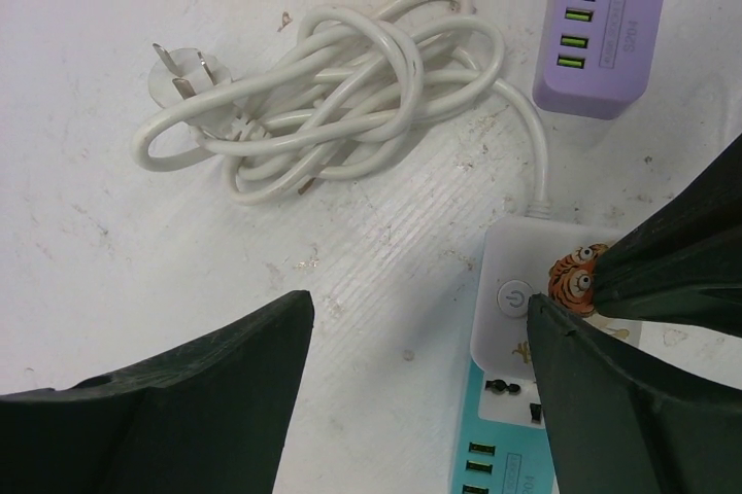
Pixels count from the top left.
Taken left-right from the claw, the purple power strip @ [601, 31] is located 8.1 centimetres right.
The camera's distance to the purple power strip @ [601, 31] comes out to 20.5 centimetres.
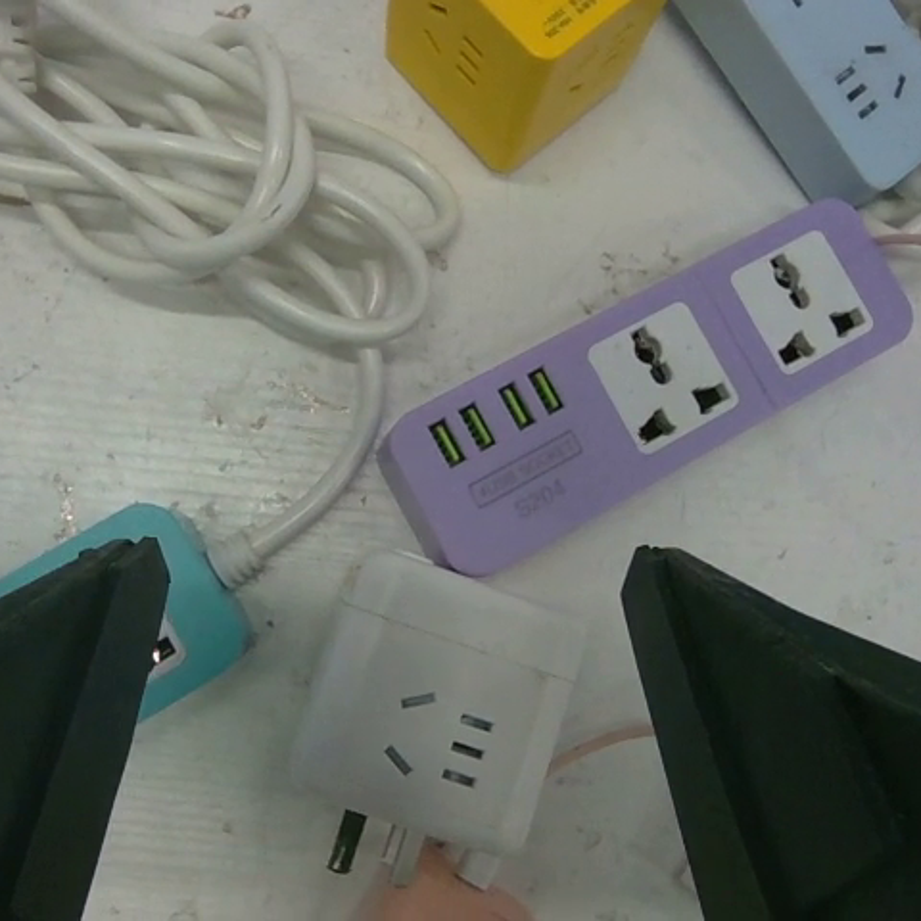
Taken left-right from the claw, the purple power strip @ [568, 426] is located 4.7 centimetres right.
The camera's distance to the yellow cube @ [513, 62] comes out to 21.7 centimetres.
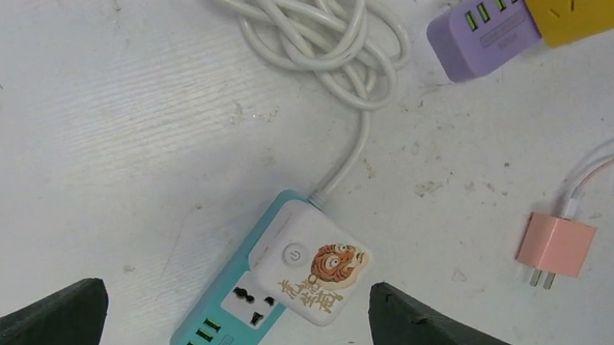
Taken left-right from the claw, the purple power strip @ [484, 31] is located 15.6 centimetres right.
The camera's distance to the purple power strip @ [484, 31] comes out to 29.1 centimetres.
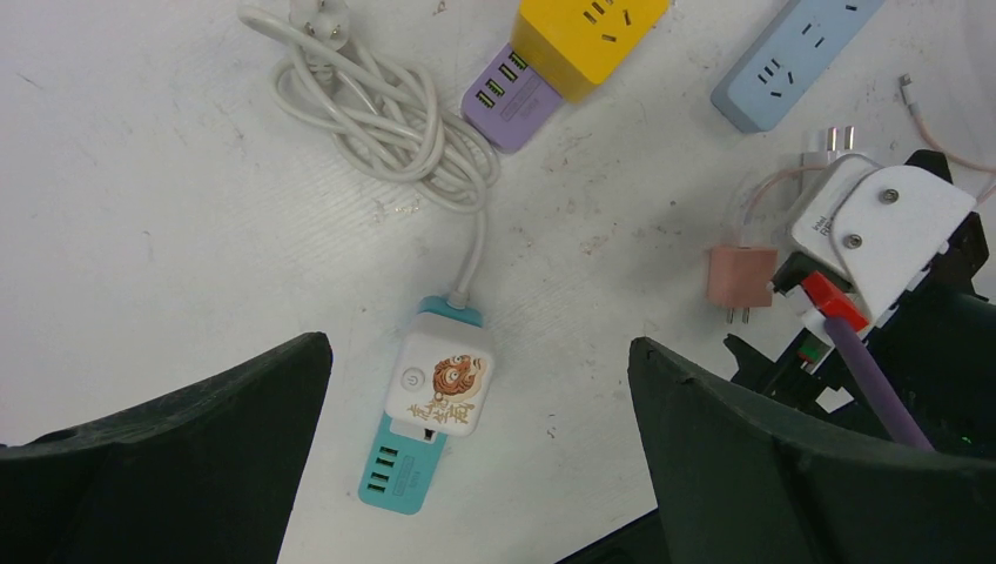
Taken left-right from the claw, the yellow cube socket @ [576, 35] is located 4.5 centimetres right.
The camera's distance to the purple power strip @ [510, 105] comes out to 32.5 centimetres.
